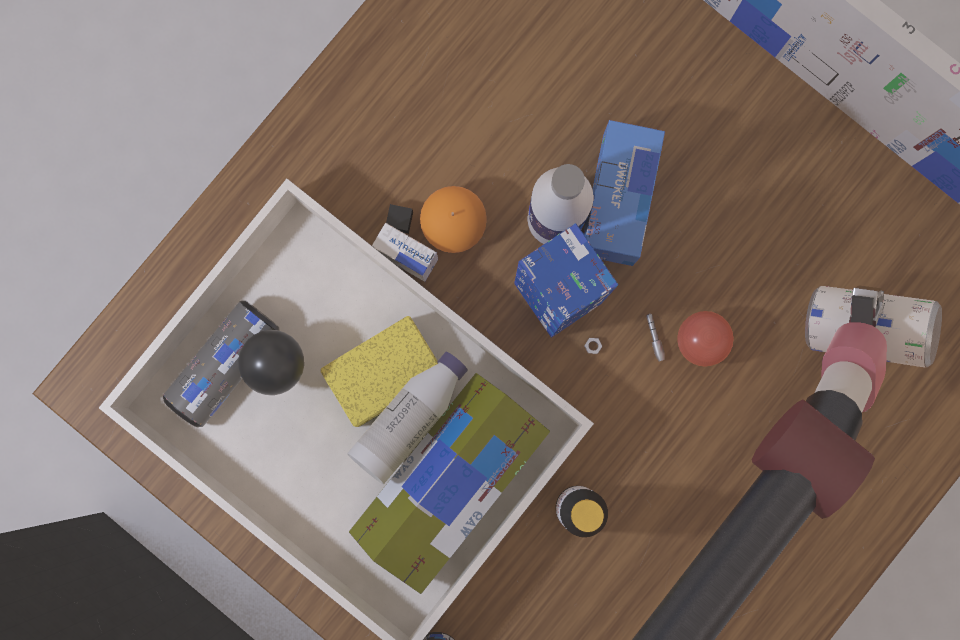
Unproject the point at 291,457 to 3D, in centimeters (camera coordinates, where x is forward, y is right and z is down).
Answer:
(148.8, -19.9, 14.5)

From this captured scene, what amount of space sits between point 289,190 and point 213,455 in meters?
0.293

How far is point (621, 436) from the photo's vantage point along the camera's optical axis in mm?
1492

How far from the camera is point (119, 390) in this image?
56.01 inches

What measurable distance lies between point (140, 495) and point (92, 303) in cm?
33.5

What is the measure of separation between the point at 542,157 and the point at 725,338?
277mm

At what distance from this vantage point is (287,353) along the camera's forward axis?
1.407 meters

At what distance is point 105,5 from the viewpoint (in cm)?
242.7

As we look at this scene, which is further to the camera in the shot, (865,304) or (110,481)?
(110,481)

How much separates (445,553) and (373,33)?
0.563 m

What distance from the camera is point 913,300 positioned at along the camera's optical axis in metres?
1.378

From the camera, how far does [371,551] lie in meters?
1.394

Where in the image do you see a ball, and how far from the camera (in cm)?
(271,362), 139.9 cm

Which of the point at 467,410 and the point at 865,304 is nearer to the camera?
the point at 865,304

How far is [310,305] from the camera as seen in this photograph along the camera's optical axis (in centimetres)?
150.1

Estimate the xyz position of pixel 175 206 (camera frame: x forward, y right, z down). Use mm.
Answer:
(2398, -519, -193)

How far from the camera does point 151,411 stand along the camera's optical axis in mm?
1493

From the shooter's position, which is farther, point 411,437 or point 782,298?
point 782,298
